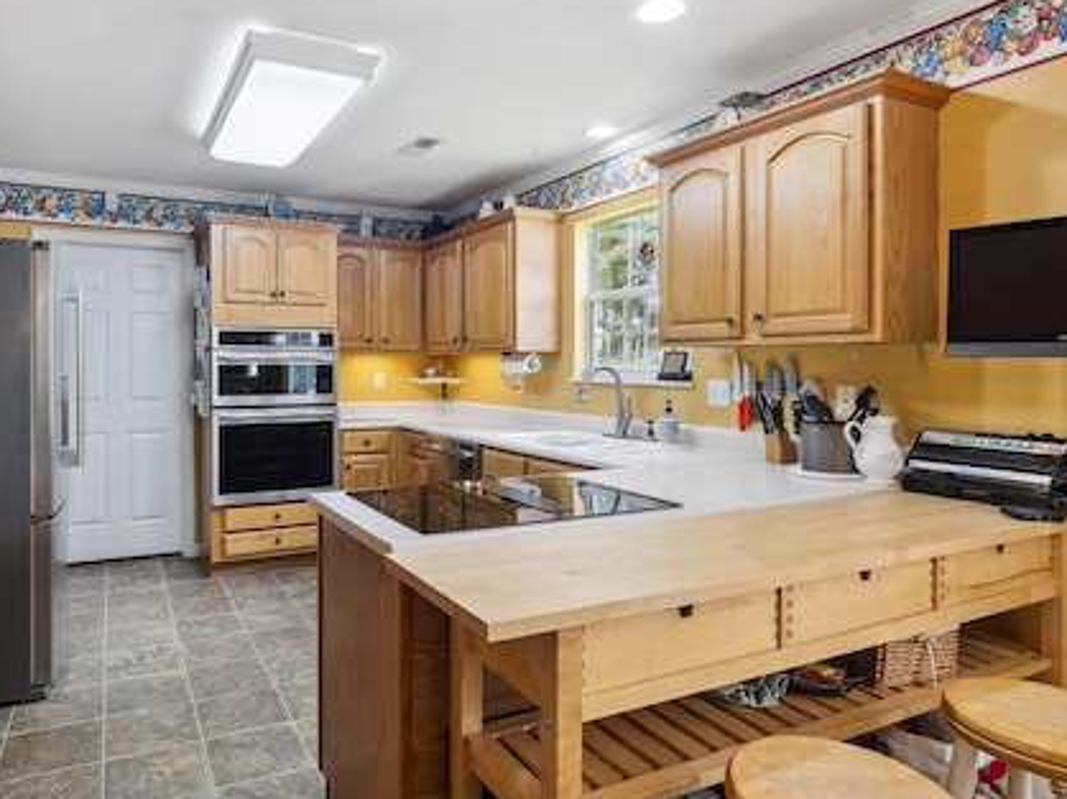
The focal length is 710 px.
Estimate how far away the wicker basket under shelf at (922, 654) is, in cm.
171.2
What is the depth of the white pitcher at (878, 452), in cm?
223.2
